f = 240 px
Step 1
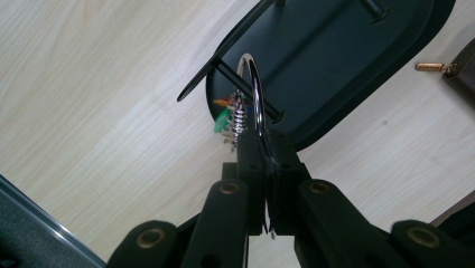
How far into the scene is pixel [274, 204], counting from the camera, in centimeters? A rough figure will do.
8

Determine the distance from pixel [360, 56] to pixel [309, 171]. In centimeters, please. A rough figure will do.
15

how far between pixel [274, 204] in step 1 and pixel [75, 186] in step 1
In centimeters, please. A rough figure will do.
33

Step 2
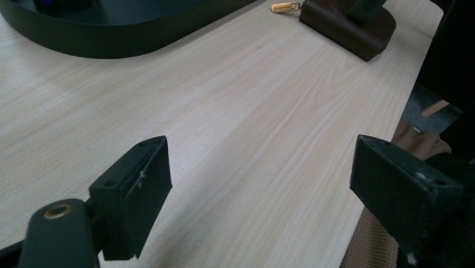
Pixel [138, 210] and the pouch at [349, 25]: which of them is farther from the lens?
pouch at [349, 25]

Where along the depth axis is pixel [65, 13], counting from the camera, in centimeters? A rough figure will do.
20

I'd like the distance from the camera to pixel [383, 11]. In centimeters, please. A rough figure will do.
29

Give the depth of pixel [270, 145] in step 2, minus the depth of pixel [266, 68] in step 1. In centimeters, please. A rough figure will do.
-10

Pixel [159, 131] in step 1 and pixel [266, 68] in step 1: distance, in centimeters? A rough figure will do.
15

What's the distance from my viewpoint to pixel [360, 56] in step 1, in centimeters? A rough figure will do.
28

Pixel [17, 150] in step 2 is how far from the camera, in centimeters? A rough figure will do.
14

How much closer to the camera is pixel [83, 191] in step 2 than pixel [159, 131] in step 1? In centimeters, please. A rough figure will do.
17

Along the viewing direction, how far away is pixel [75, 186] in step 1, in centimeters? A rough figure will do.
32

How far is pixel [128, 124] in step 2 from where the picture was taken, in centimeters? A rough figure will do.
16

